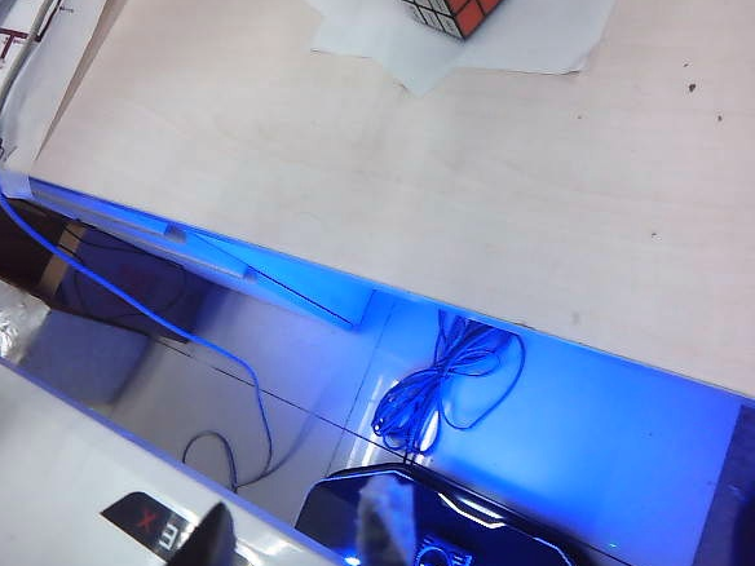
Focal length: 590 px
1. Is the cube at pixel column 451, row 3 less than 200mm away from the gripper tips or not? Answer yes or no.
No.
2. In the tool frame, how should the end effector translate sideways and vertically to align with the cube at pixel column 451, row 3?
65mm right / 39mm up.
